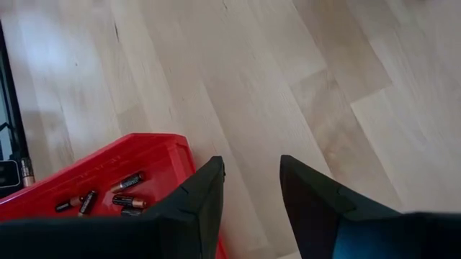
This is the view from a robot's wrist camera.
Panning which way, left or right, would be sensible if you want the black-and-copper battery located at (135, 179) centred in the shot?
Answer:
left
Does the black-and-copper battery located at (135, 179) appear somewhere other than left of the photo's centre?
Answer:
no
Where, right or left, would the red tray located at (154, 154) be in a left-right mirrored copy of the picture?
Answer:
right
